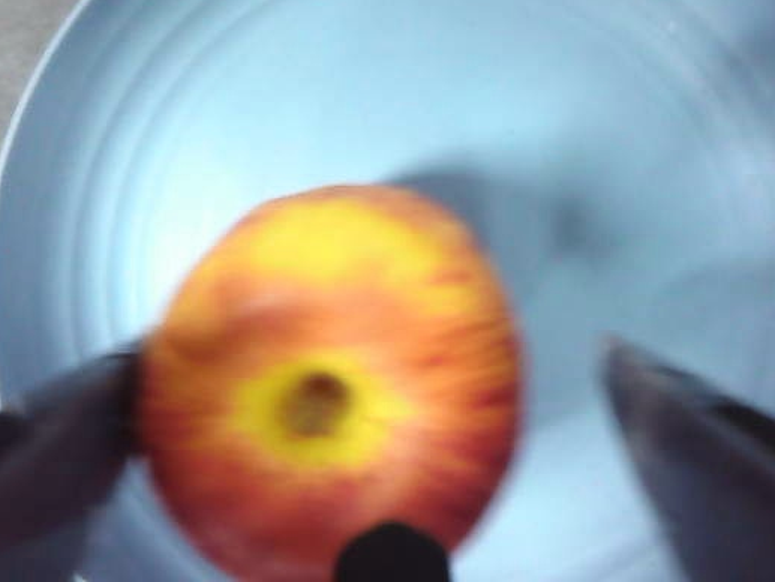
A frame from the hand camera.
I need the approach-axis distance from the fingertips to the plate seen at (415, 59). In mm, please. 50 mm.
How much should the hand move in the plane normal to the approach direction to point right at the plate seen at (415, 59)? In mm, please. 8 mm right; 50 mm up.
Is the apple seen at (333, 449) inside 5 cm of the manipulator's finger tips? Yes.
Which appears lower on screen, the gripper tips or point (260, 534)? Point (260, 534).
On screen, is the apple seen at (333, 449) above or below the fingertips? Below.
